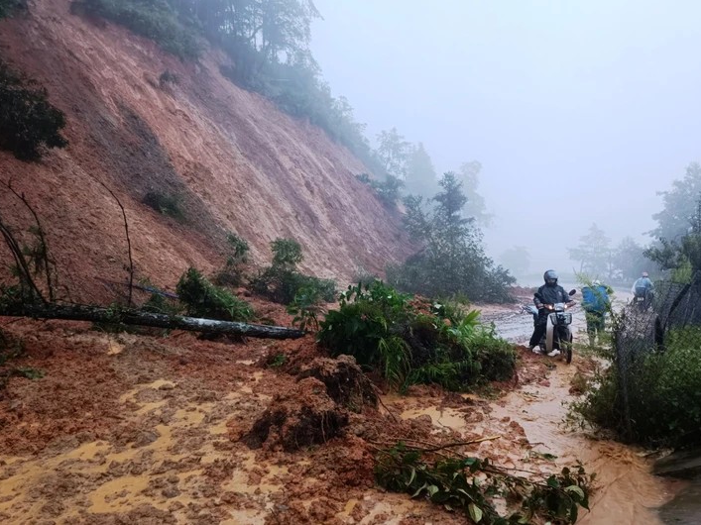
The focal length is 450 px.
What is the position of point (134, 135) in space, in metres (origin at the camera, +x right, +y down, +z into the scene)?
(-7.81, -4.61, 16.41)

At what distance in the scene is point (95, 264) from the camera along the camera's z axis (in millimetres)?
9449

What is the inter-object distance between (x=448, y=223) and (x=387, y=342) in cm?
2573

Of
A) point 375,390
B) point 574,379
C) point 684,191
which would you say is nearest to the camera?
point 375,390

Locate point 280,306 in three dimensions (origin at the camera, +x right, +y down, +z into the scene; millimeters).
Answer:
(-1858, 1165, 11932)

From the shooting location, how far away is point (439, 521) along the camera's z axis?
3016 millimetres

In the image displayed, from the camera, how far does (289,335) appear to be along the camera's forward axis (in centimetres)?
764

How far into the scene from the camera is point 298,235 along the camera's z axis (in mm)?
22544

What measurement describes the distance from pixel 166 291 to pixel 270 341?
314 centimetres

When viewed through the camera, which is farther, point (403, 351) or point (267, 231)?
point (267, 231)

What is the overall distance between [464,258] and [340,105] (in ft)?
126

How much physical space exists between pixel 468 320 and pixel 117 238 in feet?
28.0

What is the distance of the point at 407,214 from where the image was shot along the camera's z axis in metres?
34.1

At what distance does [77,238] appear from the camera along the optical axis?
32.9 ft

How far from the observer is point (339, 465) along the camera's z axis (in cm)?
360

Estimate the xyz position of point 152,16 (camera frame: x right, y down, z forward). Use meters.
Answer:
(-9.60, -11.93, 21.96)

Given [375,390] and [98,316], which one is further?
[98,316]

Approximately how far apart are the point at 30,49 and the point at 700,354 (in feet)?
63.8

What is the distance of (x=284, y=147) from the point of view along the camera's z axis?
2857 cm

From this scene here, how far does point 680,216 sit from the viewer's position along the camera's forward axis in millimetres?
42632

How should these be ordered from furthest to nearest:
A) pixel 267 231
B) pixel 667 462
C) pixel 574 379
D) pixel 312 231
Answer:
pixel 312 231 > pixel 267 231 > pixel 574 379 > pixel 667 462

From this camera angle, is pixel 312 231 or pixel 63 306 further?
pixel 312 231

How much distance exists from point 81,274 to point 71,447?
574 cm
